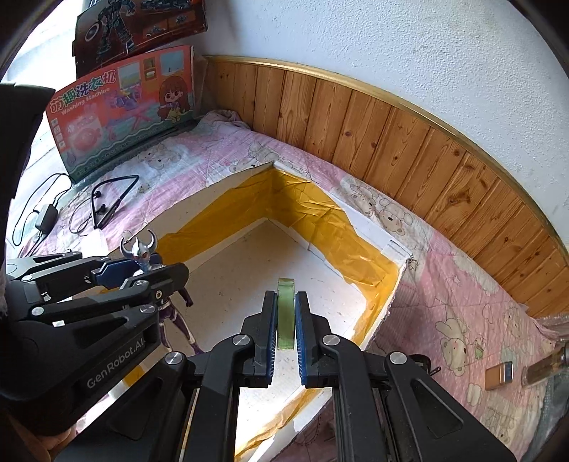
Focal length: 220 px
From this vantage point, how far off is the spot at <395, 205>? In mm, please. About 452 mm.
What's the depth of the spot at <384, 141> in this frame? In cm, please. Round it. About 41 cm.
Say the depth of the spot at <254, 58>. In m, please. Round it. About 0.44 m.
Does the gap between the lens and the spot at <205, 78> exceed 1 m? No.
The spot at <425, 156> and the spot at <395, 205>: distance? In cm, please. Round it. About 14 cm.
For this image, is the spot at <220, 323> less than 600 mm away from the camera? Yes.
